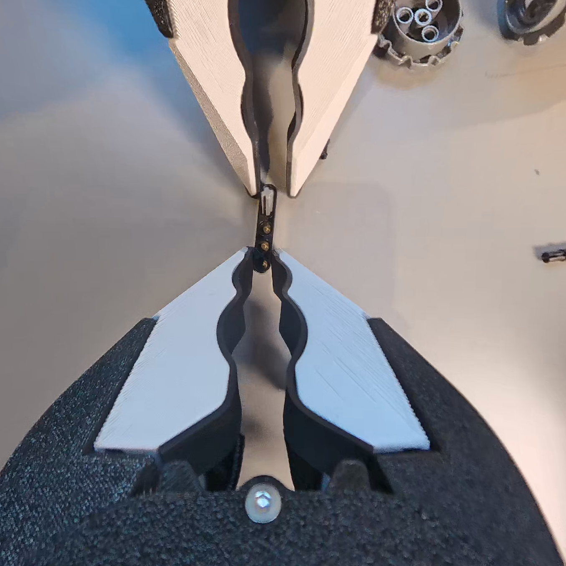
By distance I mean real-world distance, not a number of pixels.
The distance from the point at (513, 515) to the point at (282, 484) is 0.112m.
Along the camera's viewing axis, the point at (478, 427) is 0.069m out.
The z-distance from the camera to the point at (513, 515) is 0.056m.
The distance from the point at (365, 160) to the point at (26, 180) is 0.159m.
